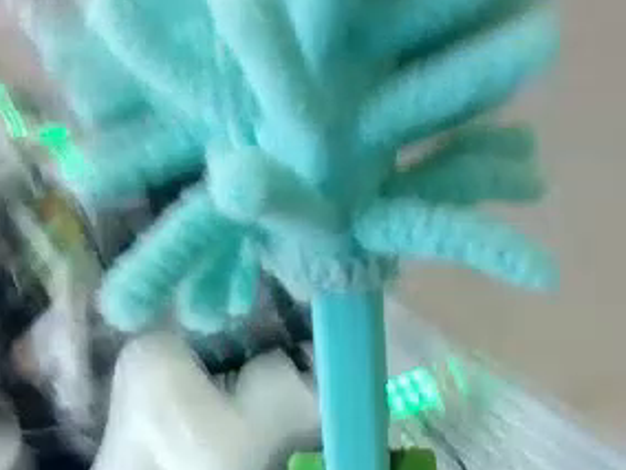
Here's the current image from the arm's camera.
[request] How far does the camera sit from the spot at [206, 433]? Tell me briefly.
[reply] The z-distance from the camera to the spot at [206, 433] is 89.8 centimeters.
[request] Give me the depth of the spot at [435, 276]. Tell me briefly.
[reply] The spot at [435, 276] has a depth from the camera of 84.7 centimeters.
[request] Distance of the spot at [170, 404] from the lens? Tell me briefly.
[reply] The spot at [170, 404] is at a depth of 93.1 centimeters.
[request] Estimate the real-world distance between the spot at [135, 407] and the spot at [519, 451]. Tell me briefly.
[reply] The real-world distance between the spot at [135, 407] and the spot at [519, 451] is approximately 48.8 centimeters.
[request] What distance is the spot at [519, 451] from the camera at? Tell me briefly.
[reply] In camera coordinates, the spot at [519, 451] has a depth of 96.6 centimeters.
[request] camera to the spot at [404, 276] distance pls
Tell me briefly.
[reply] From the viewpoint of this photo, the spot at [404, 276] is 89.2 centimeters away.
